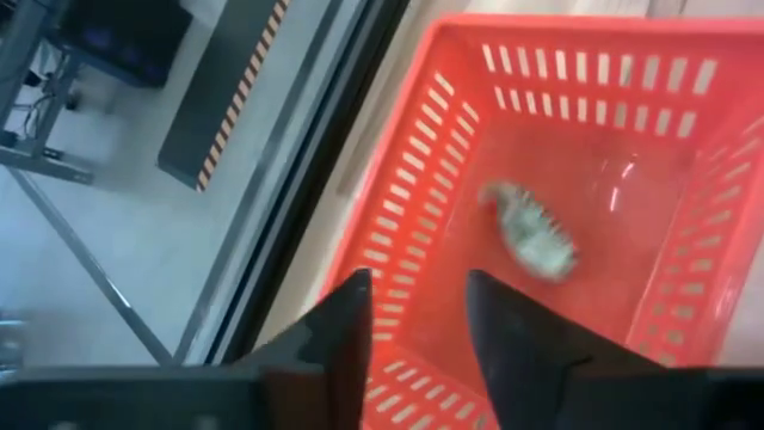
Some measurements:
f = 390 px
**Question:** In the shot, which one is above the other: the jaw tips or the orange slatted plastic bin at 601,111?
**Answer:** the orange slatted plastic bin at 601,111

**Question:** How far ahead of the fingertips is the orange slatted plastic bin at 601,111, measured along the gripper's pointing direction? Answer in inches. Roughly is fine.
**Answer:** 2 in

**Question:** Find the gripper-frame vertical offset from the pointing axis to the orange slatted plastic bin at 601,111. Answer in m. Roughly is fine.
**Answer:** up 0.04 m

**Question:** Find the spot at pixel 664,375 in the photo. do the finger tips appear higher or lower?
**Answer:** higher

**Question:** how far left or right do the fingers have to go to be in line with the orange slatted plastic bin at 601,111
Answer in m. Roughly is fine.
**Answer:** right 0.07 m

